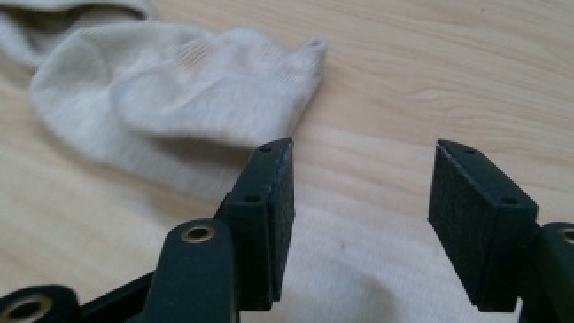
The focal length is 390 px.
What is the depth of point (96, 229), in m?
0.125
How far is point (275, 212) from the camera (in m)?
0.076
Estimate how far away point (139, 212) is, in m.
0.131
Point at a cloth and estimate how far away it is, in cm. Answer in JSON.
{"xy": [165, 96], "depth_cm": 13.1}
